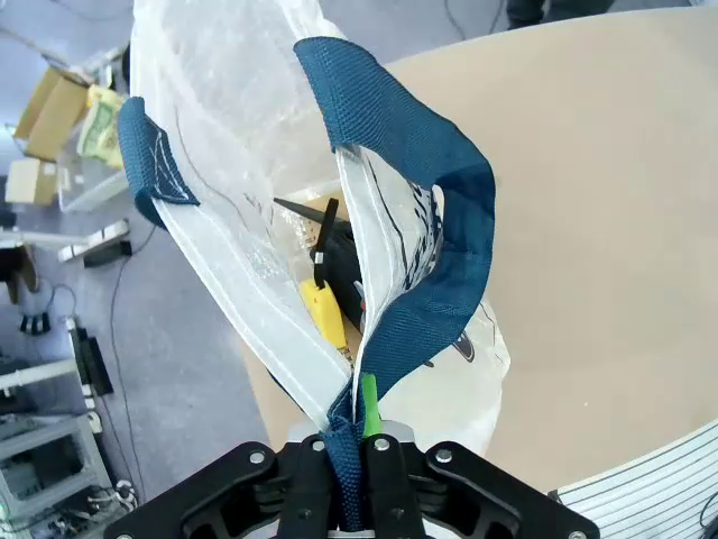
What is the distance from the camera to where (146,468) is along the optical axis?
1521 mm

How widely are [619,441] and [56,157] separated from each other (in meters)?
2.177

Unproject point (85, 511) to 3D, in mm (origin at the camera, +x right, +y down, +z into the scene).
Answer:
(-1332, 1151, 1423)

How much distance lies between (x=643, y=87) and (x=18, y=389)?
2.822 meters

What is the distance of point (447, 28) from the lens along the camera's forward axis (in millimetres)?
1264

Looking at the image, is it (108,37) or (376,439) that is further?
(108,37)

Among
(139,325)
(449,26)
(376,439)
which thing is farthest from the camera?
(139,325)

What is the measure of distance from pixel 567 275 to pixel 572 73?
0.253m

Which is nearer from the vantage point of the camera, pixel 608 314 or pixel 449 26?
pixel 608 314

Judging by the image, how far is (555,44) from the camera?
16.34 inches

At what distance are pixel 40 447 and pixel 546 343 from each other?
2.084 m

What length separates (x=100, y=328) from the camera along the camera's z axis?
153.7 centimetres

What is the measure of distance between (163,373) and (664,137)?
1.678 meters

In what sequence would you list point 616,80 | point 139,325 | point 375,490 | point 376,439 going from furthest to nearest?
point 139,325, point 616,80, point 376,439, point 375,490

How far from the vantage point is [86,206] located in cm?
151.7

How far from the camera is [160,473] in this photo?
4.933 feet

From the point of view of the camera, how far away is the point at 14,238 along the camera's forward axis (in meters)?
1.165

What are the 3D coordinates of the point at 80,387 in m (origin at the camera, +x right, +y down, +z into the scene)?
(-1.312, 0.529, 1.555)

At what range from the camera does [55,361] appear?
1627mm

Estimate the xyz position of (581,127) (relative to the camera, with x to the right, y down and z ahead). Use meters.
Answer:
(0.269, -0.178, 0.418)

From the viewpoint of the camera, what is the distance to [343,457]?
10.0 cm

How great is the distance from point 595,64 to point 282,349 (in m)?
0.521
